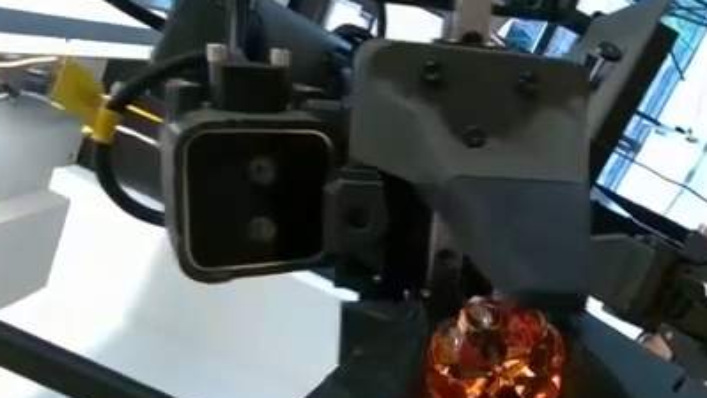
The z-distance from the camera to the spot at [279, 151] is 0.182 metres.
The z-distance from the camera to the spot at [656, 168] is 2.889 metres.
The z-distance from the camera to the spot at [459, 172] is 0.117 metres.
